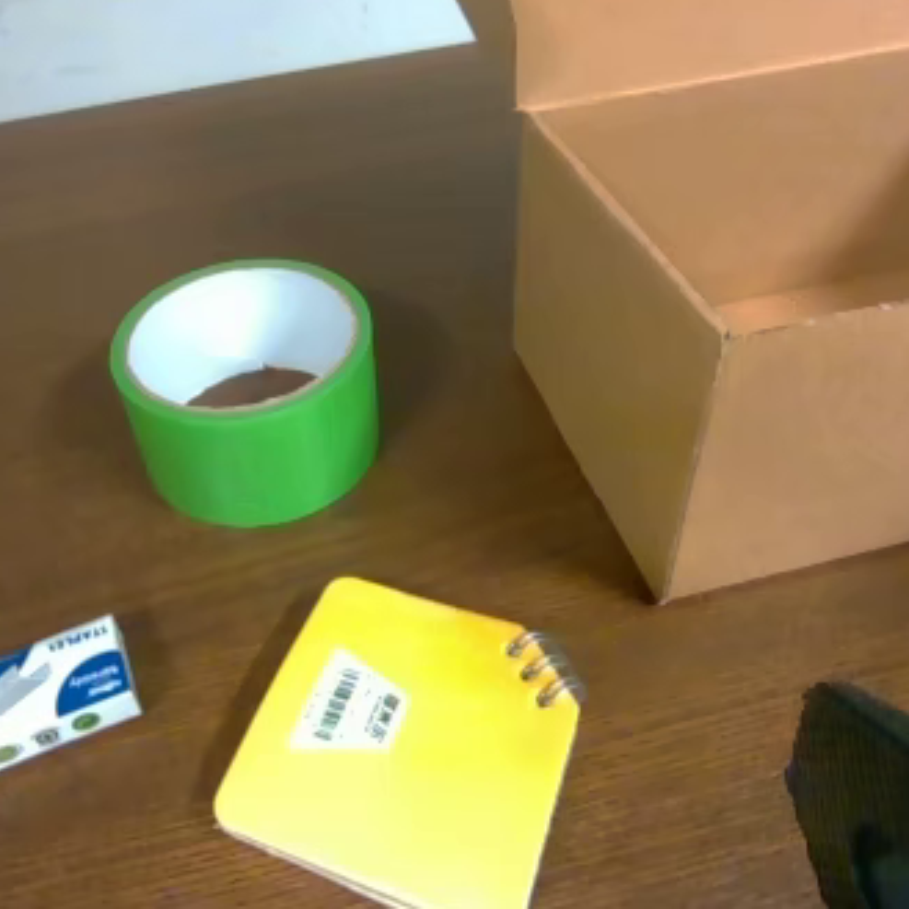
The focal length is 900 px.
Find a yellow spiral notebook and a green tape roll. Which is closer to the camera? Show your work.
Yellow spiral notebook: pixel (396, 774), depth ≈ 22.4 cm
Green tape roll: pixel (261, 462), depth ≈ 28.5 cm
Depths: 22.4 < 28.5
Answer: yellow spiral notebook
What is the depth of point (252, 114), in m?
0.546
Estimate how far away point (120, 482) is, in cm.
32.8
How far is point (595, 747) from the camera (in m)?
0.241
